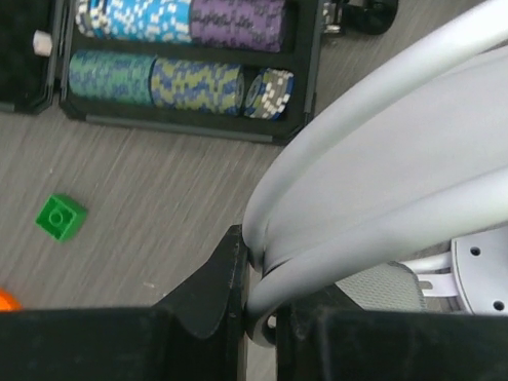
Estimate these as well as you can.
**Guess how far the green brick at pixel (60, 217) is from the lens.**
Roughly 40.4 centimetres.

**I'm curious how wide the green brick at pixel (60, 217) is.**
Close to 3.8 centimetres.

